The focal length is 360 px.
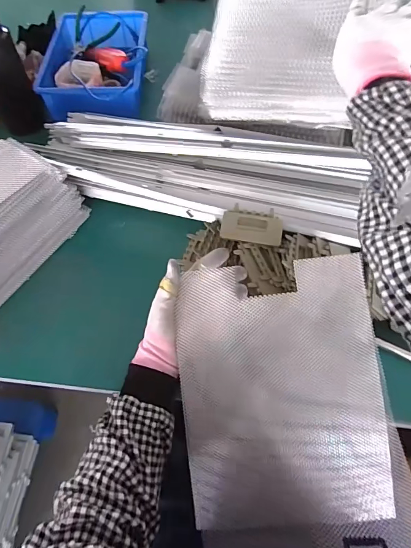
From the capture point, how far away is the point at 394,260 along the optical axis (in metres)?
0.282

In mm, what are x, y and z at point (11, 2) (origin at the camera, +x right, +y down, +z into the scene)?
(-582, -817, 959)

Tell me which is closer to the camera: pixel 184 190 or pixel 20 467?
pixel 184 190

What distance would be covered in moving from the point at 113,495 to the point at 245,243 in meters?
0.330

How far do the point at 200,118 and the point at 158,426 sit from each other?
0.517m

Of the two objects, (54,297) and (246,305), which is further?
(54,297)

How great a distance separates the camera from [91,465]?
402 mm

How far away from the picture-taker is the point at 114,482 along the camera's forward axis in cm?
38.5

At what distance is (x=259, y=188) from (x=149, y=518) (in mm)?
437

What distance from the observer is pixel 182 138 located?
580 mm

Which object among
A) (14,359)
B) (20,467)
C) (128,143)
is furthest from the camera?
(20,467)

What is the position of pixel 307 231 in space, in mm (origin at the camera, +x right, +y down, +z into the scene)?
(146, -64, 531)

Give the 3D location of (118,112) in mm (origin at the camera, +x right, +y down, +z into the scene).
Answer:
(-167, -314, 657)

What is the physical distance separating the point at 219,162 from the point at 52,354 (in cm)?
39.5

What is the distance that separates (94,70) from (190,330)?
0.547 meters

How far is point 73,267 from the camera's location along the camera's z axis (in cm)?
56.2

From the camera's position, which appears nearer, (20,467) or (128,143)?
(128,143)

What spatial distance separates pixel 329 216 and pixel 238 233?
0.133 m

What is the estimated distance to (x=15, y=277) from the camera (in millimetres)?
519

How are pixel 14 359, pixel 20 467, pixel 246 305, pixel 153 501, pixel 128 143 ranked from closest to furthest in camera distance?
pixel 153 501 < pixel 246 305 < pixel 14 359 < pixel 128 143 < pixel 20 467

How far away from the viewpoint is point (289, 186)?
55.1 cm

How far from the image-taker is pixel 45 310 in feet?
1.787

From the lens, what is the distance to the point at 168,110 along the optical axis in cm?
67.7
